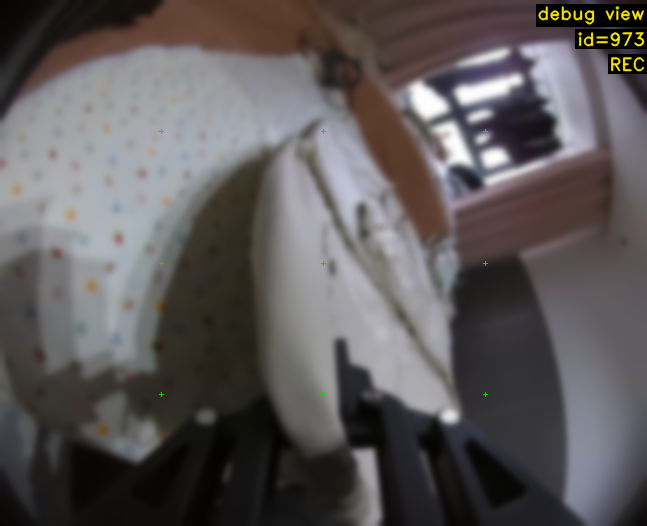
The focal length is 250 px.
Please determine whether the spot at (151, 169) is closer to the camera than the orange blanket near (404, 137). yep
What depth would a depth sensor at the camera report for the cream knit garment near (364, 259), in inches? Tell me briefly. It's 15.7 inches away.
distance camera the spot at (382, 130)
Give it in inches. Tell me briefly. 28.3 inches from the camera.
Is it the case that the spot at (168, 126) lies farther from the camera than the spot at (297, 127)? nope
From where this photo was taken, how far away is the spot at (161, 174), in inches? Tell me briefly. Its depth is about 5.4 inches.
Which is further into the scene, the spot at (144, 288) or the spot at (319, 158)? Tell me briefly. The spot at (319, 158) is further away.
